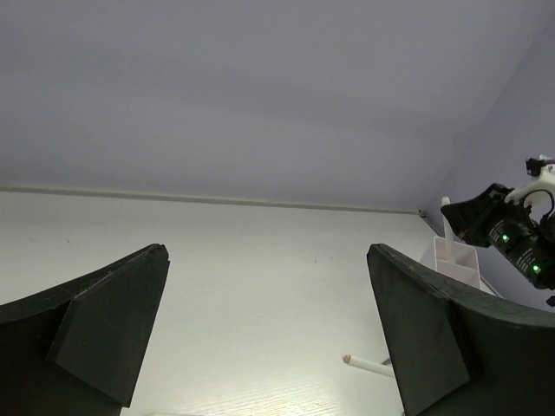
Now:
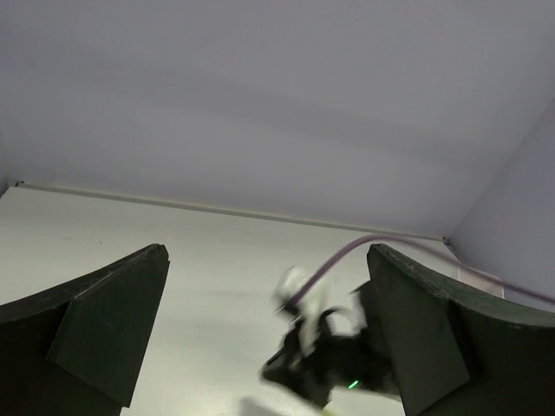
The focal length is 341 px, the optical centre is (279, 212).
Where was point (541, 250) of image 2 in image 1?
hidden
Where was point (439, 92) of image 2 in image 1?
[408, 65]
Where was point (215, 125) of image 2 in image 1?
[182, 111]
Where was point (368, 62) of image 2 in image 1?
[335, 38]
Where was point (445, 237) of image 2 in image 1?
[421, 210]
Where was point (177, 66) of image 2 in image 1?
[135, 50]
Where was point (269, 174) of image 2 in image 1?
[242, 159]
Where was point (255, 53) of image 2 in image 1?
[218, 33]
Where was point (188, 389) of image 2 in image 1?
[173, 383]
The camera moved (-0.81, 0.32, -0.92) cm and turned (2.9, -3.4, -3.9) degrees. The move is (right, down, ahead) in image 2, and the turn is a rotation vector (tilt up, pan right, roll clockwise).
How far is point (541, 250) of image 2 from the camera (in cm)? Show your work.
Match in image 1: hidden, so can't triangulate
Estimated depth ≈ 83.0 cm
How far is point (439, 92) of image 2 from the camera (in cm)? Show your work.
Match in image 1: (408, 65)
Lens distortion: small
Without the rotation = (408, 65) rotated by (-2.9, 3.4, 3.9) degrees = (438, 91)
Parallax in x = 438 − 439 = -1 px, too small to triangulate
Estimated depth ≈ 77.9 cm
